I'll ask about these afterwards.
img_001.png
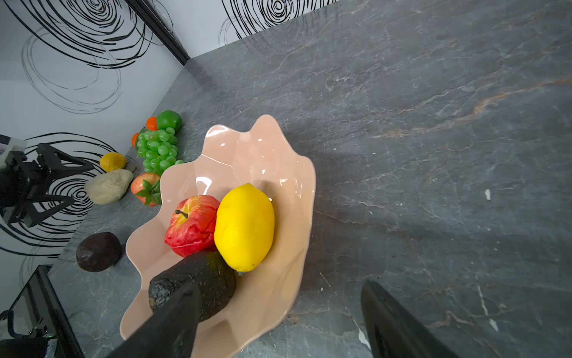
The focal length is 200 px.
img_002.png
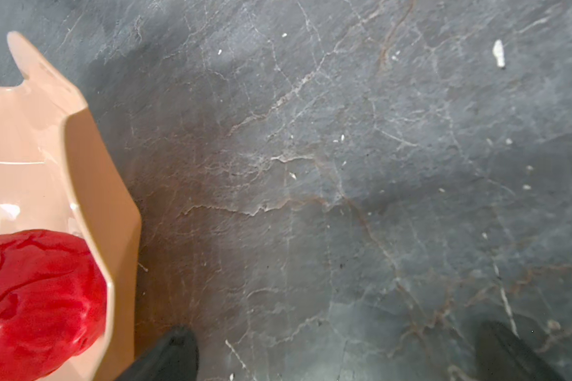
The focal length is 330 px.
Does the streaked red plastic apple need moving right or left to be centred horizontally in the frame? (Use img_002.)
right
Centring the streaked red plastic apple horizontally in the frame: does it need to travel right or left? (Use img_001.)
right
